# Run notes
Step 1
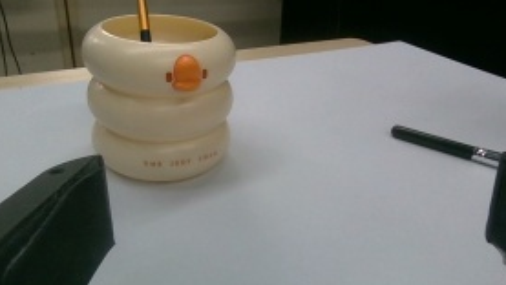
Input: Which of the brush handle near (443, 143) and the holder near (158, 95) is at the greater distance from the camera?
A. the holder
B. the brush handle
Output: B
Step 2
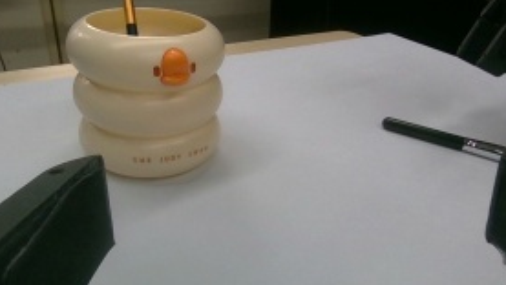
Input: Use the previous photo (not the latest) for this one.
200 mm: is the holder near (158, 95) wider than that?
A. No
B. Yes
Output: A
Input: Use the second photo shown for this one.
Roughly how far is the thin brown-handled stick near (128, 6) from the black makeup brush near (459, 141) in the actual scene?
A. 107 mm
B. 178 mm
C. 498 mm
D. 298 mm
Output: D
